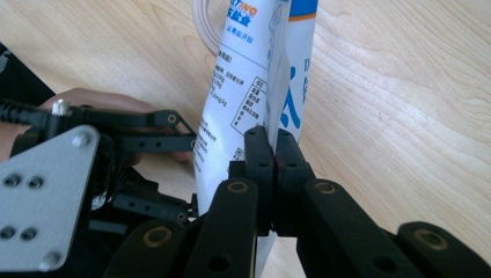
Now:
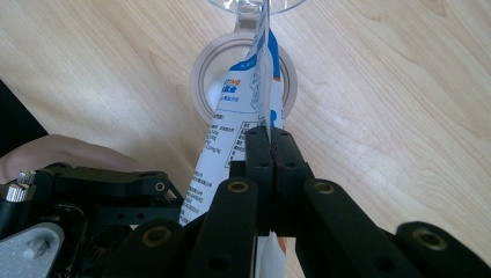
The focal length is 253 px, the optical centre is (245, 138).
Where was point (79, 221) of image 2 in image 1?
moved
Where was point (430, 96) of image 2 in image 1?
[475, 11]
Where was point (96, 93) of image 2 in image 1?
[105, 55]
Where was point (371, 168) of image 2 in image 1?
[405, 103]
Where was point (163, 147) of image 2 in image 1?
[178, 104]
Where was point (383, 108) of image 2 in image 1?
[416, 33]
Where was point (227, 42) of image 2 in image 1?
out of view
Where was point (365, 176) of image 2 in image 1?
[399, 113]
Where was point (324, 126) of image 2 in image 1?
[348, 62]
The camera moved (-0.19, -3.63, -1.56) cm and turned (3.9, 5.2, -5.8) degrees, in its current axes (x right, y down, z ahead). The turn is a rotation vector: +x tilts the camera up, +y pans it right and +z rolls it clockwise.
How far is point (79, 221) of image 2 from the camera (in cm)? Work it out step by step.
Same point in image 1: it moved, so can't triangulate
Depth by eye: about 10.2 cm
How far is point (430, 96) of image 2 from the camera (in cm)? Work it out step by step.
Same point in image 1: (475, 11)
Lens distortion: small
Corrected for the turn = (475, 11) rotated by (-3.9, -5.2, 5.8) degrees = (440, 60)
Parallax in y = 60 - 96 = -36 px
Pixels from centre = 60 - 138 = -78 px
Depth = (focal length * move down - pixels from centre * move ahead) / parallax = (253 * (-3.63) - (-78) * (-1.56)) / (-36) = (-918.39 - 121.68) / (-36) = -1040.07 / (-36) = 28.9 cm
